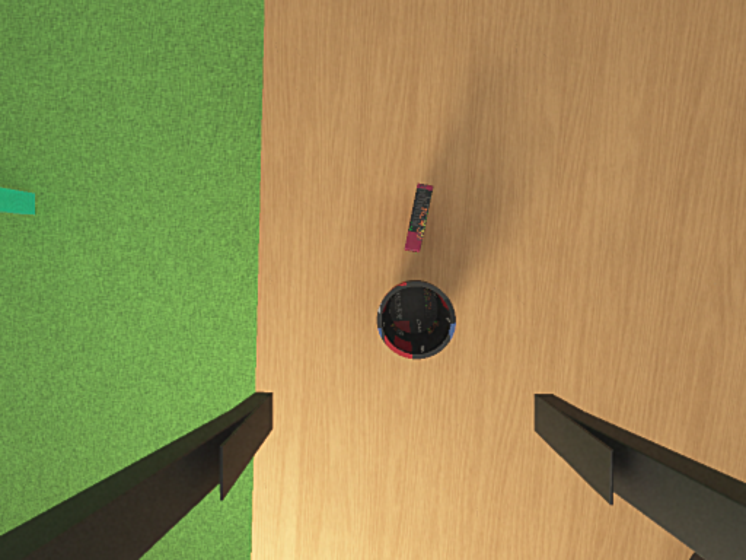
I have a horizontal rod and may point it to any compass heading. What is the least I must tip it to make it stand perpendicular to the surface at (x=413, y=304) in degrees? 90
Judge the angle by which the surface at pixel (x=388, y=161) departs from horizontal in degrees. 0
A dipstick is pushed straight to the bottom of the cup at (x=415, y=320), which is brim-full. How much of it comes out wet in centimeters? 5.8
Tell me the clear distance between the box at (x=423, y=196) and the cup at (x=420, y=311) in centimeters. 2.5
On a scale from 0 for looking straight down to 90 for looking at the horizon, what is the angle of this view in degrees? 7
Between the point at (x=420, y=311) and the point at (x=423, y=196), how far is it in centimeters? 12.4
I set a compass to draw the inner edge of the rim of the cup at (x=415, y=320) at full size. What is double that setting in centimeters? 6.0
